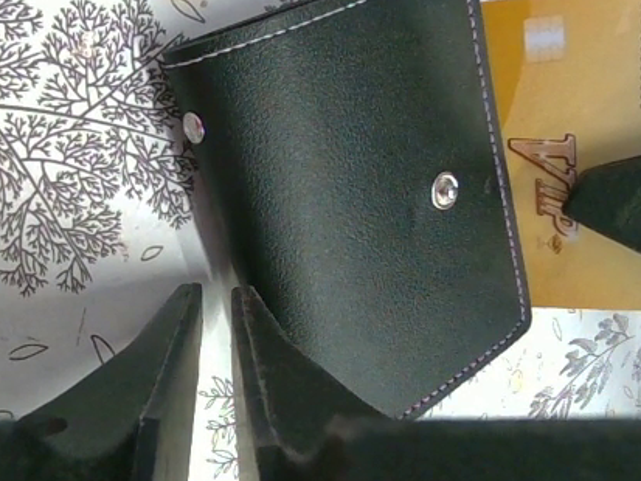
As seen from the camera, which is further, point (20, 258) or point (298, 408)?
point (20, 258)

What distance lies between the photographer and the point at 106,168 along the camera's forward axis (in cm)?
13.1

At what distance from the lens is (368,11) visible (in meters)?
0.143

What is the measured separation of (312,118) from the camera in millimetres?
139

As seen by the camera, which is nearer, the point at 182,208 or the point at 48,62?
the point at 48,62

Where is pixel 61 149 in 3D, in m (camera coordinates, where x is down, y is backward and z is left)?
(-0.018, -0.124, 0.050)

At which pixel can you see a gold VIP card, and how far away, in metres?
(589, 67), 0.165 metres

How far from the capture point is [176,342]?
4.18 inches

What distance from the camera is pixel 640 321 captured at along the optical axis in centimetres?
35.4

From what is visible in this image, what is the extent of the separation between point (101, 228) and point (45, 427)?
0.069 metres

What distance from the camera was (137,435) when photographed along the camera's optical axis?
68mm

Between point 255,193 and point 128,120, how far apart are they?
30 mm

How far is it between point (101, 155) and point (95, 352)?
41 millimetres

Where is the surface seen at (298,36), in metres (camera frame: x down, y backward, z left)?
(-0.041, -0.134, 0.005)

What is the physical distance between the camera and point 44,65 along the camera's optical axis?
0.119 m

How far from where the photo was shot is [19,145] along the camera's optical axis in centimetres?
11.7

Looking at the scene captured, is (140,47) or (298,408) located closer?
(298,408)

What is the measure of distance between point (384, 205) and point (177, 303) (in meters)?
0.054
